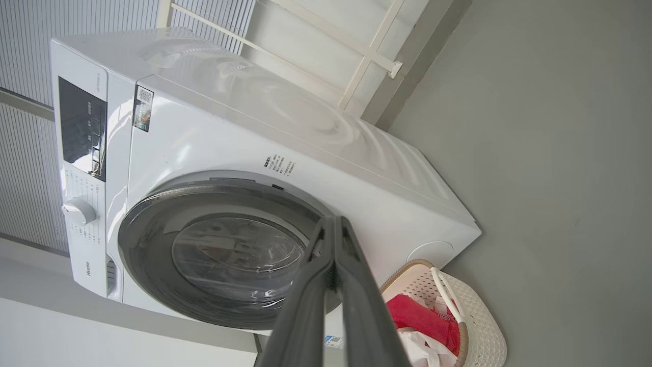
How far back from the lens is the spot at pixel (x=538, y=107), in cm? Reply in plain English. About 51.8 cm.
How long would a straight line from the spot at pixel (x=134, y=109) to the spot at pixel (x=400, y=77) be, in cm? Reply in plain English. roughly 97.3 cm
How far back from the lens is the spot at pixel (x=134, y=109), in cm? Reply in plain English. I'd say 36.7 cm.
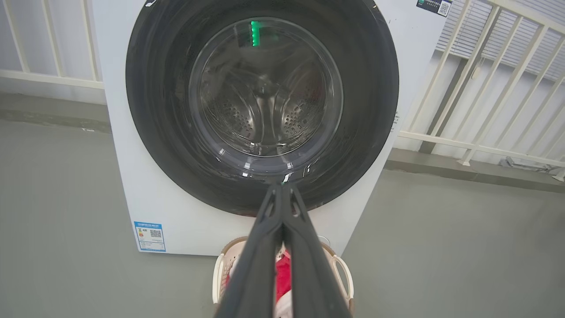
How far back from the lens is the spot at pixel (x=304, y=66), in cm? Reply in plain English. About 39.4 cm.
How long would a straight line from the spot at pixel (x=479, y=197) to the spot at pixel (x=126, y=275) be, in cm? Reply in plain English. roughly 169.5 cm
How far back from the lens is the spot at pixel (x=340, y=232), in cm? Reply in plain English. I'd say 59.3 cm.
